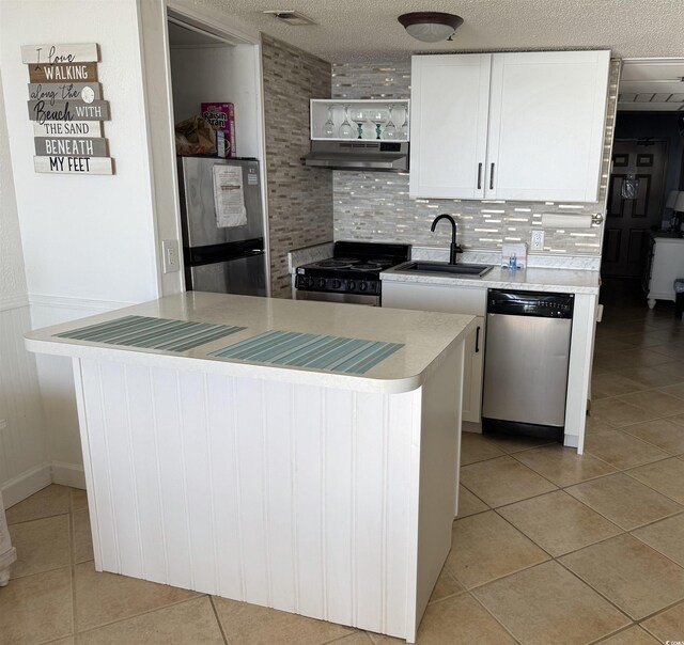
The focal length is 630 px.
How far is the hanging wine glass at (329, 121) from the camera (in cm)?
389.6
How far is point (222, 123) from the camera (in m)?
3.28
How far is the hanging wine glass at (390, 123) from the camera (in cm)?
378.9
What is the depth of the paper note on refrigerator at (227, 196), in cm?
304.9
